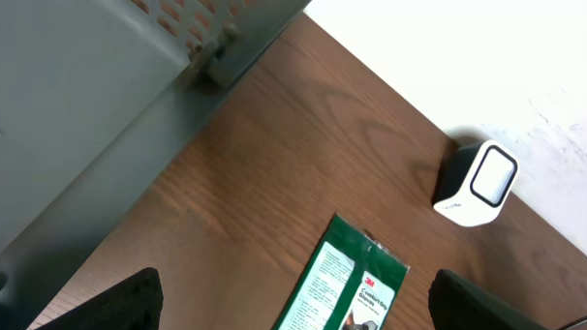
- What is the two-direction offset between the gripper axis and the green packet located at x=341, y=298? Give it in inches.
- 2 inches to the right / 10 inches down
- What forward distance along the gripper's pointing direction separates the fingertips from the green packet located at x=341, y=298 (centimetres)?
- 22 centimetres
